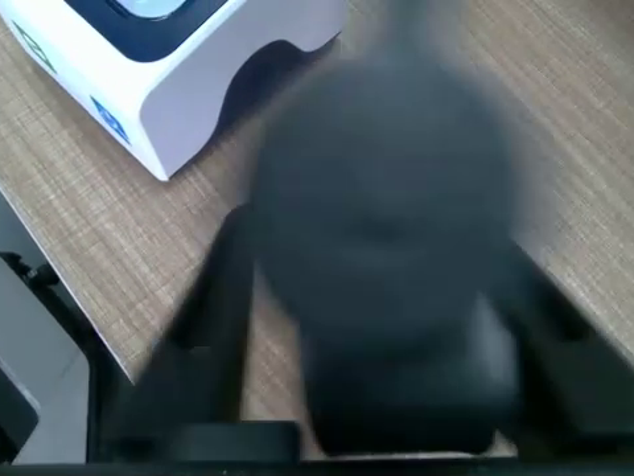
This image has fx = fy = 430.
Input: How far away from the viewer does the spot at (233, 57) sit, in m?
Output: 0.172 metres
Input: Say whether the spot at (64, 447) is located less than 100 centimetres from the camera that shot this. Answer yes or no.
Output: yes
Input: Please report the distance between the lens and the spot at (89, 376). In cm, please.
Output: 65.4 centimetres
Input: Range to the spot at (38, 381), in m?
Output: 0.650 metres
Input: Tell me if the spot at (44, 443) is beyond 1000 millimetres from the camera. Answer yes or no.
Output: no
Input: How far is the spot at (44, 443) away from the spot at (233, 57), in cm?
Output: 69.2 centimetres
